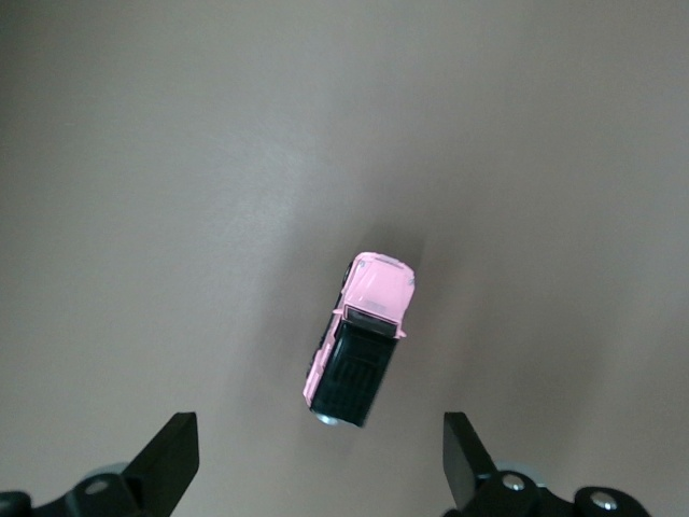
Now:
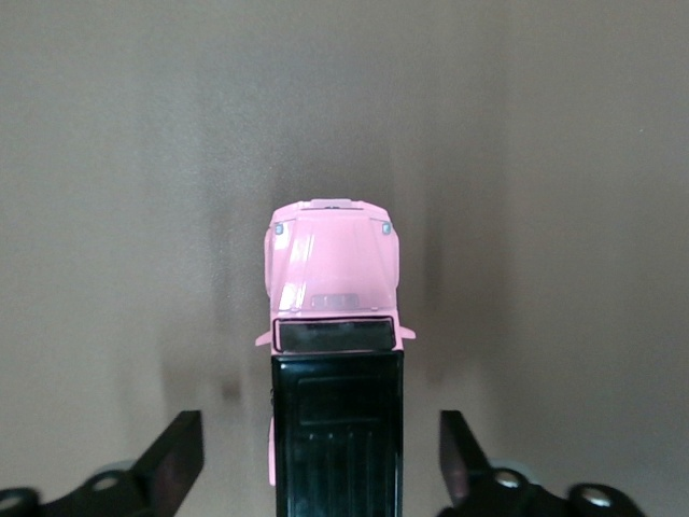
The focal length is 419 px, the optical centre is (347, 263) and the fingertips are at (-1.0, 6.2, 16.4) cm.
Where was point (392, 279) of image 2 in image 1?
[404, 306]
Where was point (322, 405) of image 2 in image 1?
[355, 349]
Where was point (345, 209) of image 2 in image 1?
[394, 265]
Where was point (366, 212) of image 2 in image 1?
[404, 271]
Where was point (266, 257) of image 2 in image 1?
[350, 274]
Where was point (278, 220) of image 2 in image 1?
[363, 255]
